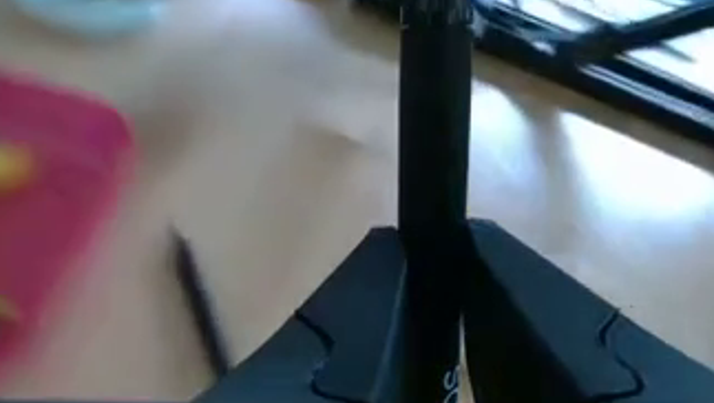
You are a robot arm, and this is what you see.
How far off is the black pen at (x=429, y=56) from whoever took this picture?
(A) 17 cm
(B) 9 cm
(C) 5 cm
Answer: (B) 9 cm
The spot at pixel (x=96, y=222) closer than the spot at pixel (x=317, y=220)?
(A) No
(B) Yes
Answer: (B) Yes
I want to know how far the spot at pixel (x=308, y=246) is from the camera.
(A) 86 cm
(B) 18 cm
(C) 8 cm
(D) 39 cm
Answer: (D) 39 cm
how far away is the spot at pixel (x=308, y=246) from the black pen at (x=429, y=56)
(A) 8 cm
(B) 4 cm
(C) 31 cm
(D) 16 cm
Answer: (C) 31 cm
Guess how far the spot at pixel (x=706, y=255) is from the lens.
(A) 49 cm
(B) 85 cm
(C) 147 cm
(D) 253 cm
Answer: (A) 49 cm
Let me know the depth of the spot at pixel (x=540, y=7).
(A) 23 cm
(B) 39 cm
(C) 65 cm
Answer: (C) 65 cm
Which sits further from the lens, the spot at pixel (x=387, y=368) or the spot at pixel (x=147, y=21)?
(A) the spot at pixel (x=387, y=368)
(B) the spot at pixel (x=147, y=21)
Answer: (B) the spot at pixel (x=147, y=21)
Quick check: how far is the spot at pixel (x=317, y=220) from the spot at pixel (x=387, y=368)?
(A) 74 cm
(B) 16 cm
(C) 34 cm
(D) 159 cm
Answer: (C) 34 cm
